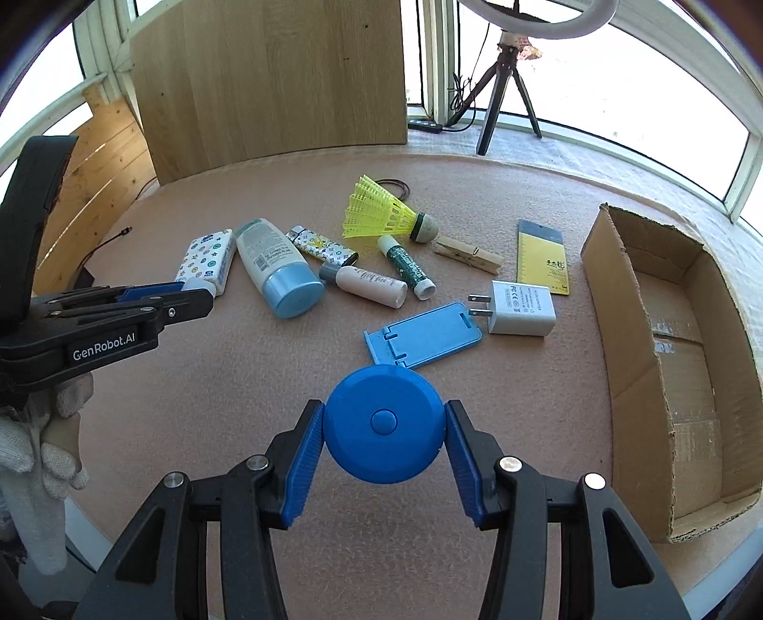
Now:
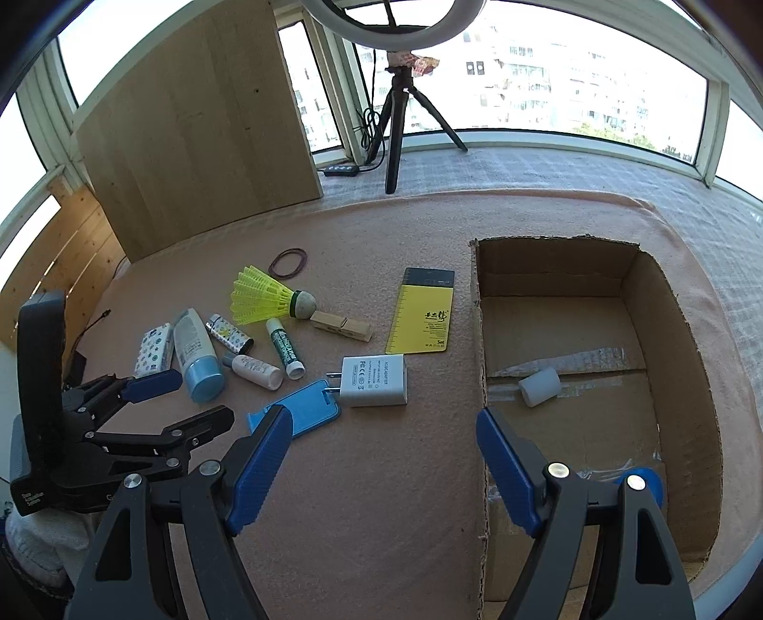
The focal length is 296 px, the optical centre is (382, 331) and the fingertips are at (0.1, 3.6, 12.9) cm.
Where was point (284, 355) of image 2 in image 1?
[412, 272]
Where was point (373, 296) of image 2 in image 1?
[492, 236]
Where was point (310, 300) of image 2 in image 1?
[435, 224]
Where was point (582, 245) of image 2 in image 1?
[668, 234]
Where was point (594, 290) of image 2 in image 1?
[666, 274]
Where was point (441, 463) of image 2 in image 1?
[581, 395]
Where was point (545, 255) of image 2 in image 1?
[642, 234]
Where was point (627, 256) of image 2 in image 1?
[693, 252]
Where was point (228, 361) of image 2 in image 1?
[329, 272]
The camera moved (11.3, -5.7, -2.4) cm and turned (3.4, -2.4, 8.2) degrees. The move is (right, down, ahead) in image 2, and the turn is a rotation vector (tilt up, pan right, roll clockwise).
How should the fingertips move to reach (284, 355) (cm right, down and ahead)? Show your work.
Match in image 1: (412, 272)
Lens distortion: small
Corrected for the turn = (412, 272) rotated by (-3.4, 2.4, -8.2) degrees = (417, 285)
Disparity in x = 417 − 284 = 133 px
Pixels from centre = 417 − 382 = 35 px
Depth = (focal length × move right − pixels from centre × move ahead) / disparity = (296 × 11.3 − 35 × (-2.4)) / 133 = (3344.8 − (-84)) / 133 = 3428.8 / 133 = 25.8 cm
Right of the camera ≈ -8.9 cm
Down from the camera ≈ 2.2 cm
From the fingertips = (right, down, depth) − fingertips = (-8.9, 2.2, 25.8) − (0.1, 3.6, 12.9) = (-9.0, -1.4, 12.9) cm
Between the fingers? no
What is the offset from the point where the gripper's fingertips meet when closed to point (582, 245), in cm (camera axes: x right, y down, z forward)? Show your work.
Match in image 1: (668, 234)
Lens distortion: too large to triangulate
Depth by eye ≈ 19.2 cm
Right of the camera ≈ 16.2 cm
Down from the camera ≈ -7.0 cm
From the fingertips = (right, down, depth) − fingertips = (16.2, -7.0, 19.2) − (0.1, 3.6, 12.9) = (16.1, -10.6, 6.3) cm
Between the fingers? no
